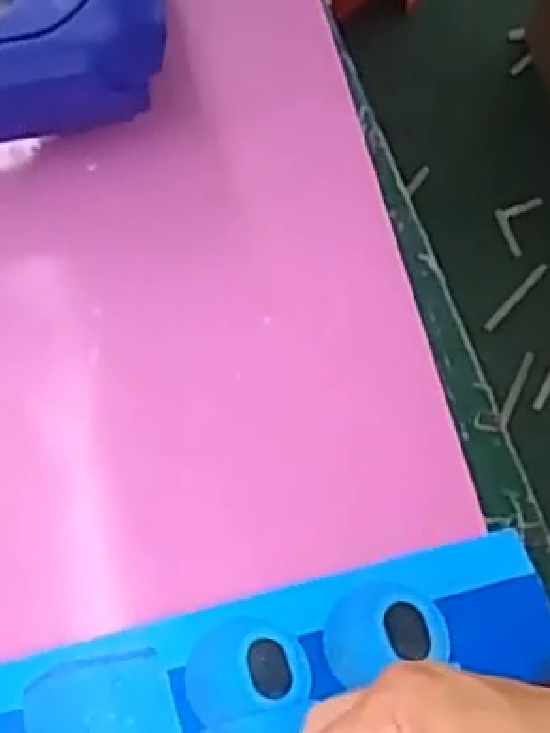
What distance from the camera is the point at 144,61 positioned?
1.874ft

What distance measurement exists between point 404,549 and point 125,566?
14.1 cm

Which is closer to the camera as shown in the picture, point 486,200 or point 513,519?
point 513,519

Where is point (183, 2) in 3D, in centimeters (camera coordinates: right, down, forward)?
(-5.6, -21.5, 66.5)

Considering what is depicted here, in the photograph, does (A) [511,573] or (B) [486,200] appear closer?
(A) [511,573]

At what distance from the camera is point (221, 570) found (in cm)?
53.8

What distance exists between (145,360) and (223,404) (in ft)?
0.161

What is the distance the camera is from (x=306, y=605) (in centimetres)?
49.9

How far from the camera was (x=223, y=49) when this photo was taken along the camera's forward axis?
651 millimetres

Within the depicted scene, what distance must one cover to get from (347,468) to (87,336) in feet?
0.515

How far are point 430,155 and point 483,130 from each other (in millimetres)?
80

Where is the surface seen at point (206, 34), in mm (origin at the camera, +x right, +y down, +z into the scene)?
(-41, -192, 652)

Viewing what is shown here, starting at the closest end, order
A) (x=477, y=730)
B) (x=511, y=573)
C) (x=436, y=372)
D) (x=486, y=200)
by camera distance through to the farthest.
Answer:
1. (x=477, y=730)
2. (x=511, y=573)
3. (x=436, y=372)
4. (x=486, y=200)

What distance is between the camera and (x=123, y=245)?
60.5cm

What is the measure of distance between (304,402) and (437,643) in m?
0.146

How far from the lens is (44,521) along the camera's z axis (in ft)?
1.797

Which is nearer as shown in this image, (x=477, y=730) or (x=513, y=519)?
(x=477, y=730)

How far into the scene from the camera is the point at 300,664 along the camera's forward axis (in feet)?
1.601

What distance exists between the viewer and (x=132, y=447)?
56.6 cm

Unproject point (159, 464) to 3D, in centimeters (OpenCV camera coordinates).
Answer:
(-6.1, 5.2, 56.3)

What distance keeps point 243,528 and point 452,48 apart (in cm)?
124.1

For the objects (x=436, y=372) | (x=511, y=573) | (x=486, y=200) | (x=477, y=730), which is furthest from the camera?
(x=486, y=200)

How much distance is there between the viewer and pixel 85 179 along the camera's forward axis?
2.009ft
